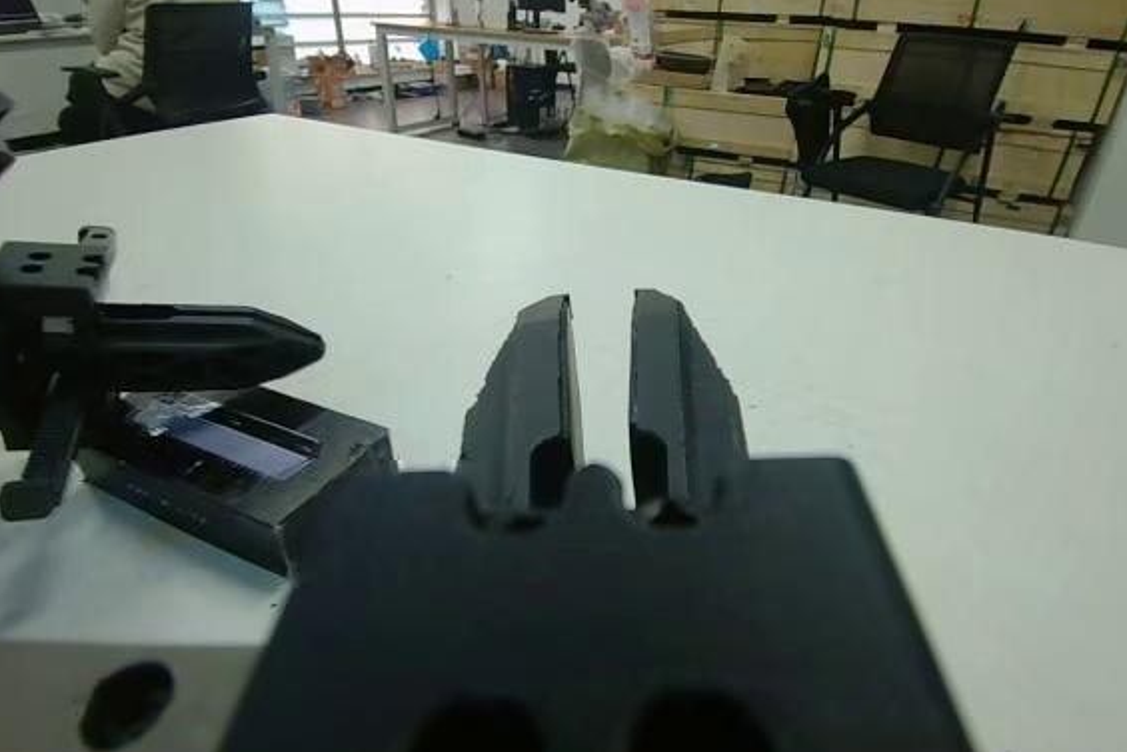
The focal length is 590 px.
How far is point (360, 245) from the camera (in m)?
0.470
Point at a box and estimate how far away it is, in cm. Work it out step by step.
Pixel: (232, 469)
Edges: (202, 538), (268, 390)
Size in pixels = sqrt((268 - 202)^2 + (538 - 390)^2) = 162 px
True size: about 6.0 cm
Depth = focal length * true size / size in pixels = 590 * 6.0 / 162 = 21.9 cm
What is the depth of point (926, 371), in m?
0.333
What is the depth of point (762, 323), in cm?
37.9
